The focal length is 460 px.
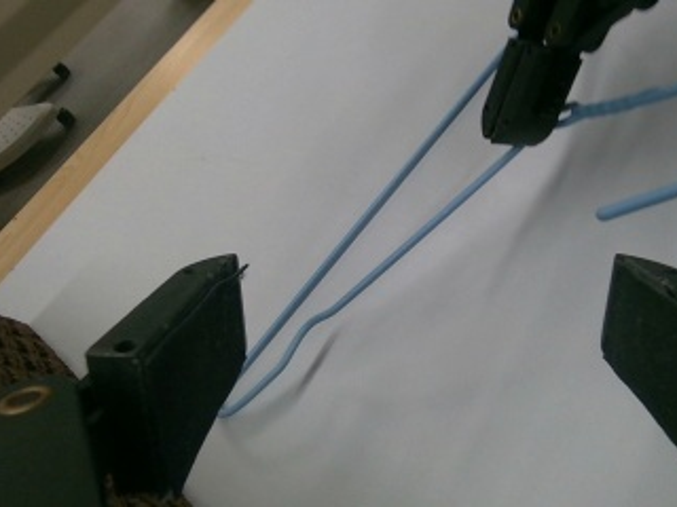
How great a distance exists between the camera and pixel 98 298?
32.4 cm

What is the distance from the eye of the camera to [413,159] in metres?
0.278

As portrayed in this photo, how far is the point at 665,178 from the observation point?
213 mm

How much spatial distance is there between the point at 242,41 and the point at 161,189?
16.0 centimetres

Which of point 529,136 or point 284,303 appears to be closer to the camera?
point 529,136

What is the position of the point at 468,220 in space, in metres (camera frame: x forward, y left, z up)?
(0.244, -0.071, 0.018)

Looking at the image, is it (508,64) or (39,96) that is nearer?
(508,64)

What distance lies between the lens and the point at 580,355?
192mm

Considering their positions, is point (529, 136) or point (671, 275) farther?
point (529, 136)

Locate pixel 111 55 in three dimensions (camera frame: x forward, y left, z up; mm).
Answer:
(1746, 834, 730)

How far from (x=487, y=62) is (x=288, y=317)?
0.208 meters

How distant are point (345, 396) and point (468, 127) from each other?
17.2 cm

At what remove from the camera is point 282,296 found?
267 millimetres

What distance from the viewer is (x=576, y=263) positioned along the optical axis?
21.1 centimetres

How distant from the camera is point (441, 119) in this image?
285 mm

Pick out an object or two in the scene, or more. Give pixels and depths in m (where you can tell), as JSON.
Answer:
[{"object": "white bench", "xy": [436, 421], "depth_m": 0.203}, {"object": "thin blue hanger", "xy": [394, 248]}]

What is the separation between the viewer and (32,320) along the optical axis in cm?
33.6

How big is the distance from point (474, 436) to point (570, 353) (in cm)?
5.5
